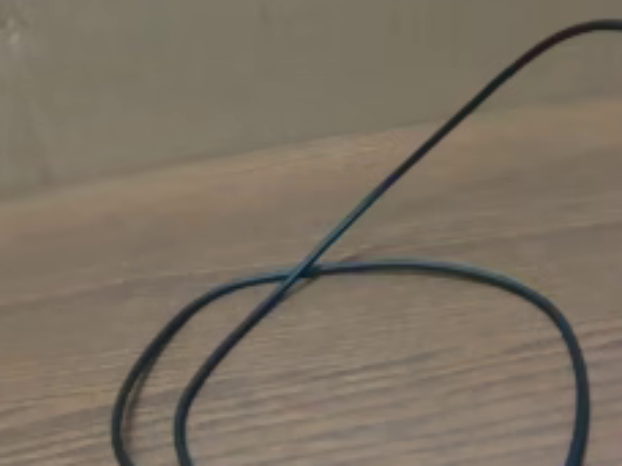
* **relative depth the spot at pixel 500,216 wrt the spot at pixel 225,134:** -12 centimetres
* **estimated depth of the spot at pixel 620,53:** 63 centimetres
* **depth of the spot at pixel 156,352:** 44 centimetres
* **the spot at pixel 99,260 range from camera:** 54 centimetres
